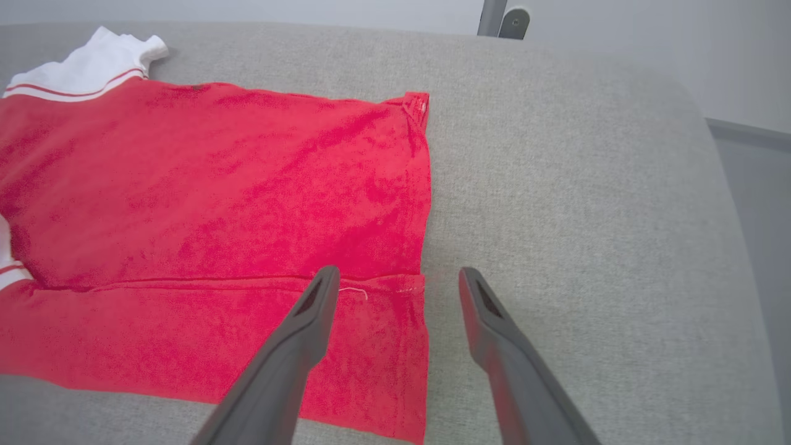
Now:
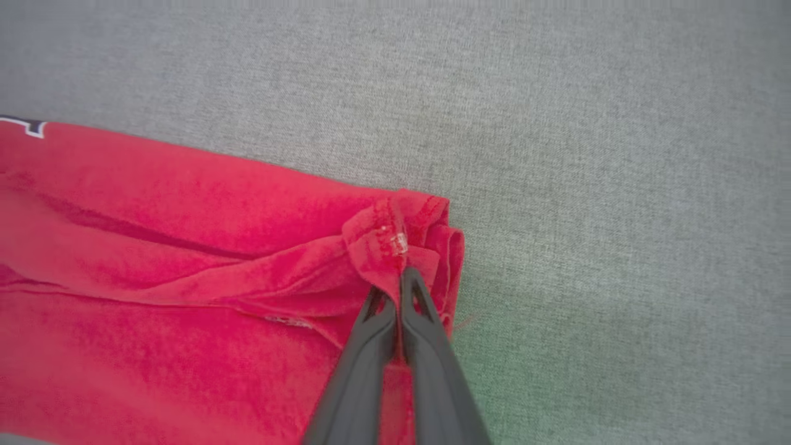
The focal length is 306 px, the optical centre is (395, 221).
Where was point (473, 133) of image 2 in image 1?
[430, 178]
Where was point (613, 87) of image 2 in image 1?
[517, 146]
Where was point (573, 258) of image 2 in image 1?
[496, 250]
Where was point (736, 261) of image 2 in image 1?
[600, 248]
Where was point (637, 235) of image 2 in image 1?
[535, 235]
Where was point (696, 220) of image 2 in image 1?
[572, 224]
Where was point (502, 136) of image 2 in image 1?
[449, 178]
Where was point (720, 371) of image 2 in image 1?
[597, 317]
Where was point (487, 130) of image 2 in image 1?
[439, 175]
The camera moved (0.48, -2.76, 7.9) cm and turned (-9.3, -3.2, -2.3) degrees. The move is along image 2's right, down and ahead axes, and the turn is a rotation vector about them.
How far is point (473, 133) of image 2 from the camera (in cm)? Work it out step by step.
Match in image 1: (430, 178)
Lens distortion: small
With the camera's turn undone = (430, 178) rotated by (9.3, 3.2, 2.3) degrees = (452, 127)
Shift in x = 452 - 473 = -21 px
Pixels from centre = 452 - 395 = 57 px
Depth = (focal length × move right - pixels from centre × move ahead) / shift = (306 × 0.48 - 57 × 7.9) / (-21) = (146.88 - 450.3) / (-21) = -303.42 / (-21) = 14.4 cm
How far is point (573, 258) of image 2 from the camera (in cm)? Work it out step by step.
Match in image 1: (496, 250)
Lens distortion: small
With the camera's turn undone = (496, 250) rotated by (9.3, 3.2, 2.3) degrees = (515, 205)
Shift in x = 515 - 573 = -58 px
Pixels from centre = 515 - 395 = 120 px
Depth = (focal length × move right - pixels from centre × move ahead) / shift = (306 × 0.48 - 120 × 7.9) / (-58) = (146.88 - 948) / (-58) = -801.12 / (-58) = 13.8 cm
